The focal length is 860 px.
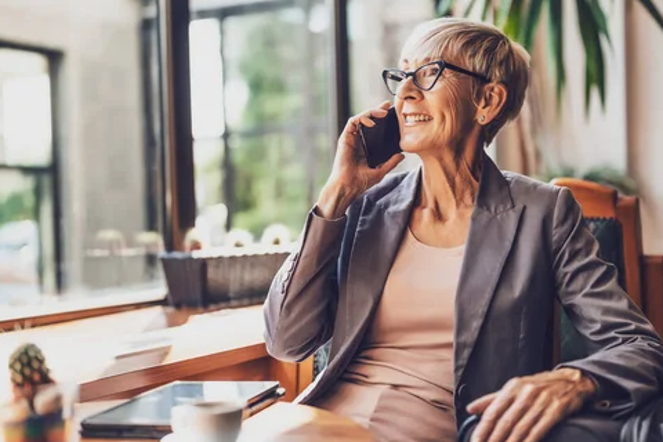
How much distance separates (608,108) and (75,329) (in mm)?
3054

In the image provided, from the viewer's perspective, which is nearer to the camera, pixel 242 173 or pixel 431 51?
pixel 431 51

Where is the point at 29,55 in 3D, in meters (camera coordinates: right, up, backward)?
(-2.50, 1.36, -7.17)

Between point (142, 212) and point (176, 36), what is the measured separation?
1660 mm

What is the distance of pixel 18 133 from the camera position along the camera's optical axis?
6878 millimetres

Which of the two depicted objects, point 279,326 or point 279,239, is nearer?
point 279,326

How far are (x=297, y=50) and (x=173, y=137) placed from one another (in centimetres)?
288

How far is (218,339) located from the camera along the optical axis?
2.10 metres

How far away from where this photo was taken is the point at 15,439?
1.03 metres

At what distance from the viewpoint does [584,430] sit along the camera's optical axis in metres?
1.28

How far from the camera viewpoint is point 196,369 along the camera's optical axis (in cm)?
188

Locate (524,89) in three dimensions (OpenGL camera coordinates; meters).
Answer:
(0.42, 0.29, -1.86)

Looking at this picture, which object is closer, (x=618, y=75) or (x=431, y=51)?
(x=431, y=51)

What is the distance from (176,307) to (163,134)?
21.5 inches

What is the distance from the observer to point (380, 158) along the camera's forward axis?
1793 millimetres

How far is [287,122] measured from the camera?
208 inches

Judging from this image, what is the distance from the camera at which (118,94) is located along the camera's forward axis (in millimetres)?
7441

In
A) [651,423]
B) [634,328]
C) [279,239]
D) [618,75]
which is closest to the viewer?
[651,423]

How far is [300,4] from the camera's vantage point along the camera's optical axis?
16.1 feet

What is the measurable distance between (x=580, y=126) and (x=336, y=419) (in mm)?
3467

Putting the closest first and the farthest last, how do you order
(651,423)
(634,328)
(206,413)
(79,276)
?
1. (206,413)
2. (651,423)
3. (634,328)
4. (79,276)

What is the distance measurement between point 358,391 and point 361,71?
8.32 feet

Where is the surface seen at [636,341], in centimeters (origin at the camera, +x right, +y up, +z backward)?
(54, -21, -149)
